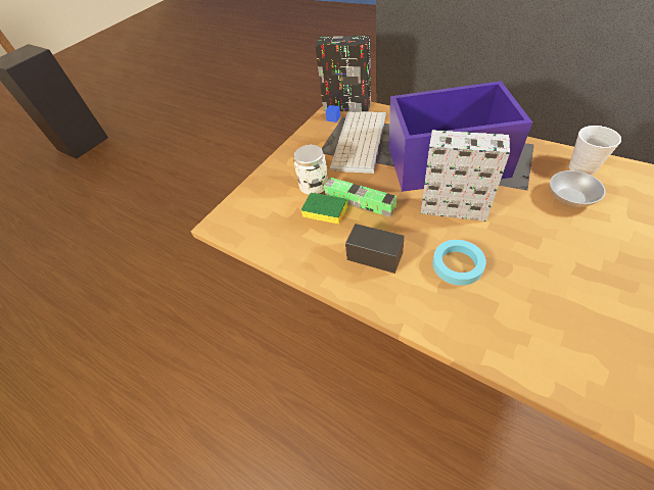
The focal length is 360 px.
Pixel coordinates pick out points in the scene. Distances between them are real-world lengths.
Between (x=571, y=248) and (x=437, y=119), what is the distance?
49.1 cm

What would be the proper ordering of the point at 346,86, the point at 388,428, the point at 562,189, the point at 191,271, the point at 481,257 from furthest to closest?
the point at 191,271, the point at 388,428, the point at 346,86, the point at 562,189, the point at 481,257

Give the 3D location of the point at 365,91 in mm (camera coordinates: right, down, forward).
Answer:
(127, -509, 1206)

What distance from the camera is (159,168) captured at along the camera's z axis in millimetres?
2434

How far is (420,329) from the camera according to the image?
2.451 ft

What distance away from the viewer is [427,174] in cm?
83.9

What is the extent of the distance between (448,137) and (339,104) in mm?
579

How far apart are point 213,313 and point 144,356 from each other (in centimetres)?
33.1

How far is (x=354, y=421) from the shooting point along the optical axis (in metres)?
1.33

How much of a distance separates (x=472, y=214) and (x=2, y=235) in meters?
2.64

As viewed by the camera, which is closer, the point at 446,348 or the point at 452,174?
the point at 446,348

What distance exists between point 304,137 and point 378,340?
86.6 centimetres

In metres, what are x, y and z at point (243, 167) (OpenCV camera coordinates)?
(-0.535, -0.496, 2.343)

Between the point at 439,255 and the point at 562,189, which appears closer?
the point at 439,255

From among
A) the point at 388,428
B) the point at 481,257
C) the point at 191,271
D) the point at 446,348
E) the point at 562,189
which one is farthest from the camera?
the point at 191,271

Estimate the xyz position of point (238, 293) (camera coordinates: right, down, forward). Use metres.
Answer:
(-0.422, 0.232, 1.741)

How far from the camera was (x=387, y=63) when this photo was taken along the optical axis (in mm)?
1550

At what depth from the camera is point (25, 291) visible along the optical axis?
1893mm

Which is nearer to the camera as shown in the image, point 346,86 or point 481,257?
point 481,257

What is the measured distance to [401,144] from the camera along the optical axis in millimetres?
930

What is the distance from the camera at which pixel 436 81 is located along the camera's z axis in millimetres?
1488

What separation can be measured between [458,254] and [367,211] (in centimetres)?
25.7

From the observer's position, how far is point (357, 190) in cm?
95.9
